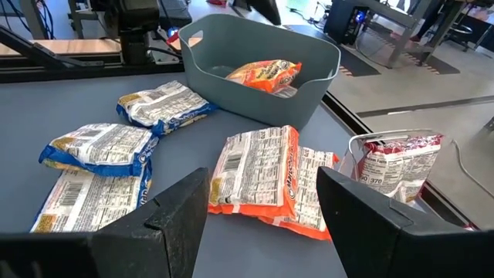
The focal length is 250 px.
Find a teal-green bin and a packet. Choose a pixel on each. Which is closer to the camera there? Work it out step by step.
Teal-green bin: at (241, 42), depth ≈ 55.0 cm
Packet: at (106, 149), depth ≈ 27.9 cm
Compare the depths: 27.9 < 55.0
Closer to the camera: packet
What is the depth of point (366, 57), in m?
3.134
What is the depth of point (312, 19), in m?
3.760
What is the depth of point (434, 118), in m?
2.283
